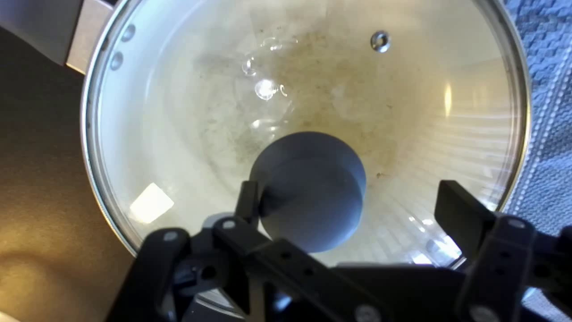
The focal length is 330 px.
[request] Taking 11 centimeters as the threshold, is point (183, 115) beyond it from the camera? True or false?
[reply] true
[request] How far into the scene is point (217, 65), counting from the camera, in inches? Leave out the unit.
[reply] 9.8
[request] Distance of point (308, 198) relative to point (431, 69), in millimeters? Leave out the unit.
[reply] 146
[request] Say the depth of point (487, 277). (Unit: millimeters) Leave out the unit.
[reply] 82
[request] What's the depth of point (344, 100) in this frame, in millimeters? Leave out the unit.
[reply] 258
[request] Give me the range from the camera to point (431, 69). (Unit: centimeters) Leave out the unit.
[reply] 23.2
